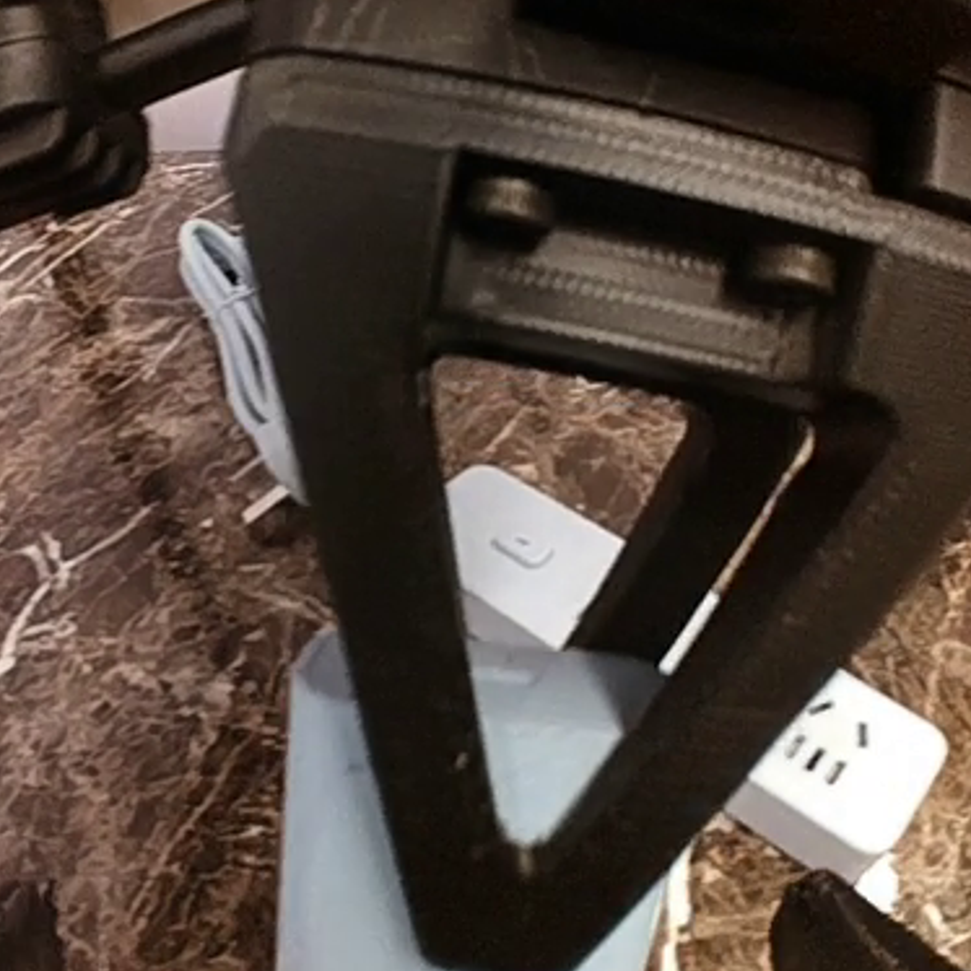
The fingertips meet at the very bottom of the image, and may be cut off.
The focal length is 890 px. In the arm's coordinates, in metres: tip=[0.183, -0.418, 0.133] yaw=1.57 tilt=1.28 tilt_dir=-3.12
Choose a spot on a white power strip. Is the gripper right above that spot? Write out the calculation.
White power strip: pixel (832, 795)
Spot straight below the gripper: (430, 940)
Gap right in the image ~ 0.091 m
Gap up in the image ~ 0.057 m
Image right, in the arm's axes = (cos(yaw), sin(yaw)) = (cos(1.57), sin(1.57)) = (0.001, 1.000)
Image up, in the arm's axes = (-sin(yaw), cos(yaw)) = (-1.000, 0.001)
Move = gap right * image right + gap up * image up = 0.091 * (0.001, 1.000) + 0.057 * (-1.000, 0.001) = (-0.057, 0.091) m
New position = tip + move = (0.183, -0.418) + (-0.057, 0.091) = (0.126, -0.327) m
Length of the move = sqrt((-0.057)**2 + 0.091**2) = 0.107 m
Lined up (within 0.02 m)? 0.107 >= 0.02, so no
